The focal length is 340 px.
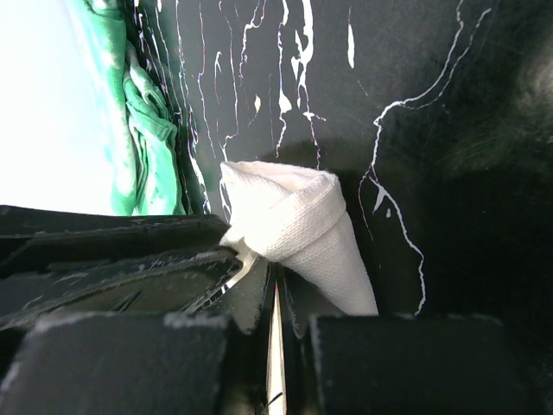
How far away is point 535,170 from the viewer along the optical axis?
0.200 feet

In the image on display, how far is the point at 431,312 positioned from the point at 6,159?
0.63 m

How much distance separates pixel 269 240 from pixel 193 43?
5.28 inches

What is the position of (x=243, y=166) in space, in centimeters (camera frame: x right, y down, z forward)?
(-1.5, -1.8, 13.6)

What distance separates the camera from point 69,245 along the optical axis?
116mm

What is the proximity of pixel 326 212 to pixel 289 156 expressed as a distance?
0.04m

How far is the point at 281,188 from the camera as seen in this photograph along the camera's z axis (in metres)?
0.11

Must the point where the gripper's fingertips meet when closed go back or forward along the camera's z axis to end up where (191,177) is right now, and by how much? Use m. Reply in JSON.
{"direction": "forward", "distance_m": 0.121}

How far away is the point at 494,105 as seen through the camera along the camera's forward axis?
2.50 inches

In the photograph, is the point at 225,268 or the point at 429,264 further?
the point at 225,268

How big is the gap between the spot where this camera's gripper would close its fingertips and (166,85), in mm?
171

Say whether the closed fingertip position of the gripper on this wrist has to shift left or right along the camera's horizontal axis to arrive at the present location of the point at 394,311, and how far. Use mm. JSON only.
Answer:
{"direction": "right", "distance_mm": 39}

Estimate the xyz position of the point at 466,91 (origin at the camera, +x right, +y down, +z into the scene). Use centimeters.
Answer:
(3.7, -2.4, 6.7)

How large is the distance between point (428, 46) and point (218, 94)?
0.12m

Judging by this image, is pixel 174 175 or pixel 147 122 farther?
pixel 174 175

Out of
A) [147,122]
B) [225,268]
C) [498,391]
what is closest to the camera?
[498,391]

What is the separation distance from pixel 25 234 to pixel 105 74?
21.3cm

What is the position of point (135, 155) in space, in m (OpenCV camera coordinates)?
(-0.140, -0.054, 0.325)

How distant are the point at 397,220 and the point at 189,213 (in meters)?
0.25

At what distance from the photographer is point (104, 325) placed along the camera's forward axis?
34 millimetres

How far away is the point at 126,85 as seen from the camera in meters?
0.28

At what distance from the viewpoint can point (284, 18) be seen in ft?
0.35

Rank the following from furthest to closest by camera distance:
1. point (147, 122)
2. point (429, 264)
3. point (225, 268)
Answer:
1. point (147, 122)
2. point (225, 268)
3. point (429, 264)

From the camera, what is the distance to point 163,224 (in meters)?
0.13

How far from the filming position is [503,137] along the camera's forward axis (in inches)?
2.51

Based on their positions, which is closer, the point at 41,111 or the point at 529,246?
the point at 529,246

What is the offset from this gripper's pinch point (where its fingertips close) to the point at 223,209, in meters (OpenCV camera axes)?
(-0.036, -0.020, 0.076)
